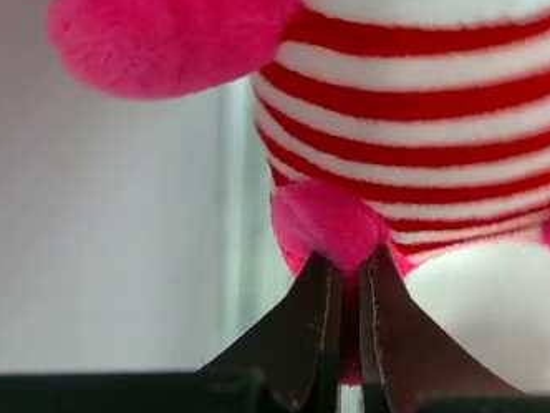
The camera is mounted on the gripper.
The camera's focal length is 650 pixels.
What margin of depth does the spot at pixel (43,234) have over the white-pink striped doll at (456,62)? Reply in plain English. From the camera, the spot at pixel (43,234) is more distant than the white-pink striped doll at (456,62) by 0.100 meters.
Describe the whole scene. A plush toy with a striped red and white body and bright pink limbs fills the upper right of the view. Dark gripper fingers reach up from the bottom edge and meet at one of its pink limbs. The background on the left is a plain, pale grey surface.
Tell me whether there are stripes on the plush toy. Yes, there are.
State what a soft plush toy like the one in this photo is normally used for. Playing with or cuddling
does the spot at pixel (458,42) sit further than 0.053 meters away from the lens
True or false? true
distance from the spot at pixel (391,170) to the white-pink striped doll at (456,62)? Reply in plain English. A string stretched from the spot at pixel (391,170) to the white-pink striped doll at (456,62) would measure 0.027 meters.
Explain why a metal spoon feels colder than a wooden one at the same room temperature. Metal conducts heat away from your hand faster than wood does.
Looking at this photo, what's the depth of the spot at pixel (544,337)? Reply in plain English. From where the picture was taken, the spot at pixel (544,337) is about 0.223 meters away.
